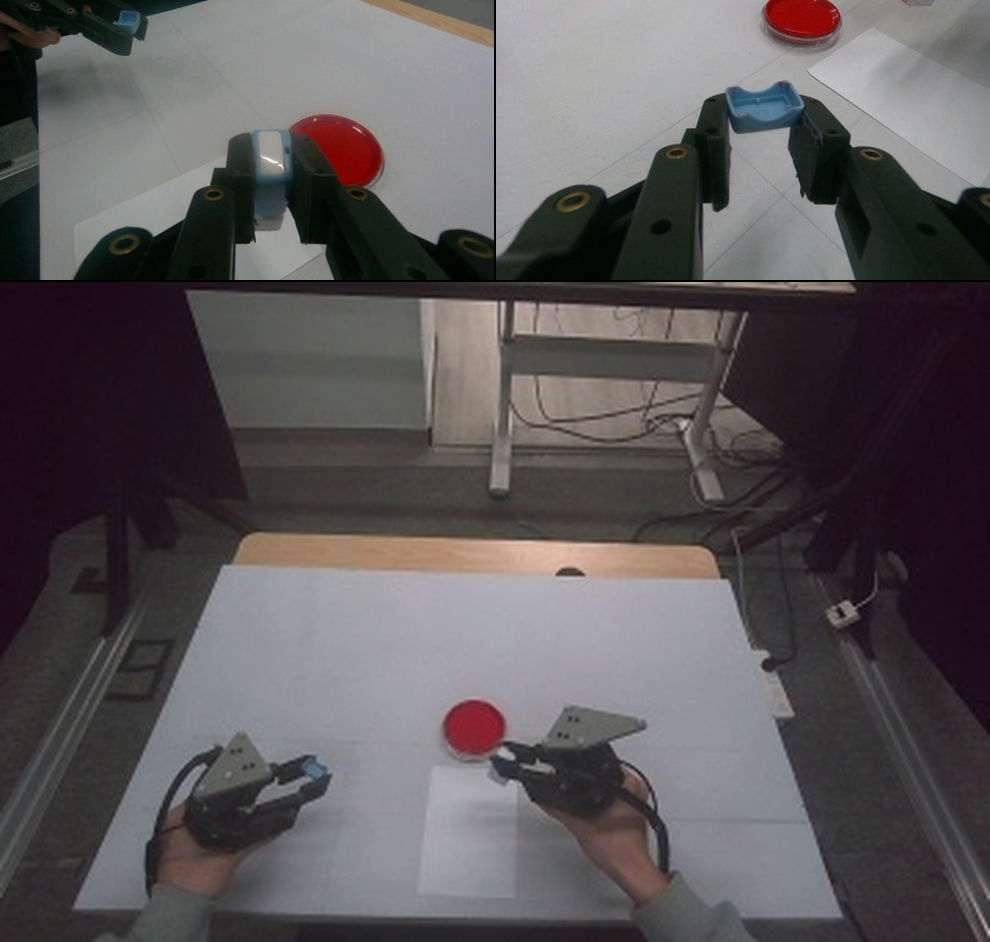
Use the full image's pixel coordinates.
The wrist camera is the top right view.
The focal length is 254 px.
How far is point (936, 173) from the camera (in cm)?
17.2
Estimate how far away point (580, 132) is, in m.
0.18
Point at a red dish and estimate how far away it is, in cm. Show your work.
Location: (802, 17)
Endpoints: (764, 22), (841, 22)
Span in the image = 841 − 764 = 77 px
Real span ≈ 7.5 cm
Depth = focal length × real span / span in the image = 254 × 7.5 / 77 = 24.7 cm
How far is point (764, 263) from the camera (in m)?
0.14
